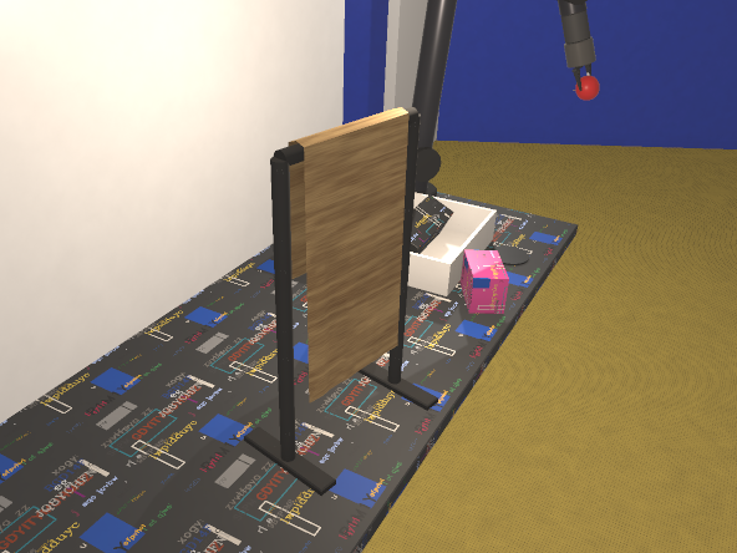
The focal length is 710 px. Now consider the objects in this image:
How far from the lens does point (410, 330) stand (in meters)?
1.323

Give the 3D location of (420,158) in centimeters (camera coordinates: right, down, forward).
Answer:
(12.8, -29.1, 175.3)

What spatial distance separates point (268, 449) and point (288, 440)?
2.27 inches

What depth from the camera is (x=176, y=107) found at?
1.377 metres

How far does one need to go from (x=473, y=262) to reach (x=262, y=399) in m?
0.516

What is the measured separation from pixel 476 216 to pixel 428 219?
14.7 cm

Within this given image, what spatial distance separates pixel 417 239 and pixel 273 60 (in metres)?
0.540

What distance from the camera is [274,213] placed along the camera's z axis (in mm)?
811

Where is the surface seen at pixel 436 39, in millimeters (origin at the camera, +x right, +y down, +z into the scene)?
(157, -548, 1640)

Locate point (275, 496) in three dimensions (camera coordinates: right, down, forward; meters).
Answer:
(-0.127, 0.300, 0.958)

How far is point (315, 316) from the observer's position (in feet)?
2.994

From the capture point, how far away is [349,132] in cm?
84.3

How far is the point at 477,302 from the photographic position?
53.94 inches

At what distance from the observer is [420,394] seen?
1142 millimetres

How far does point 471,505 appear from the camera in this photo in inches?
79.27

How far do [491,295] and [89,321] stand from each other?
0.766 m

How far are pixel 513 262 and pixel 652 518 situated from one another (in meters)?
0.965

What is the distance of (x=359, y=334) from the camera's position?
1.005m
